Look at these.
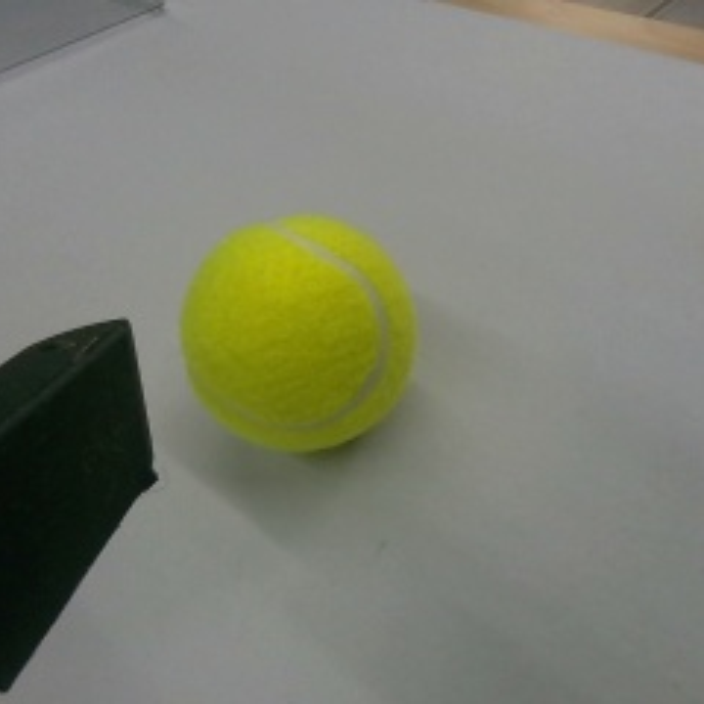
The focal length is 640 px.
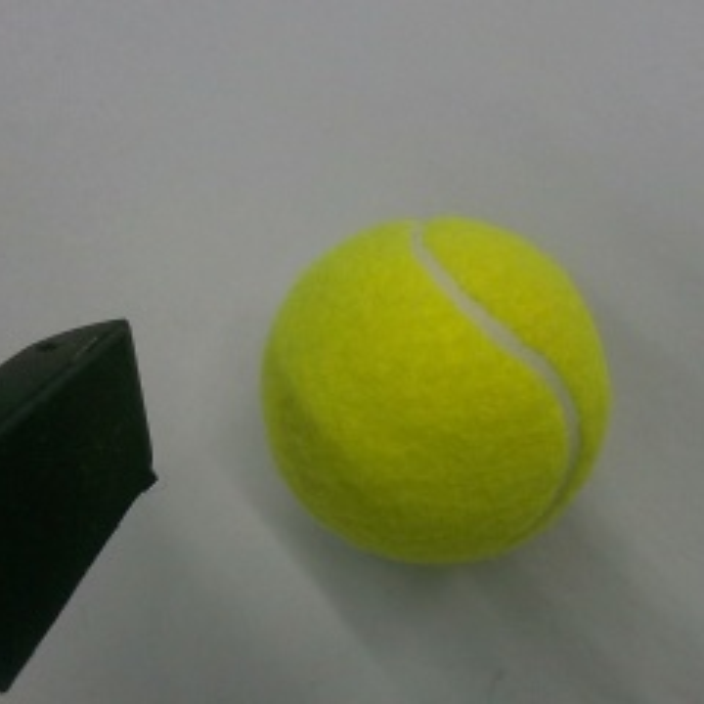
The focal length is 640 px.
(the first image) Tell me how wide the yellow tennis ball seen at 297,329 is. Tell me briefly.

In reality, the yellow tennis ball seen at 297,329 is 6.1 centimeters wide.

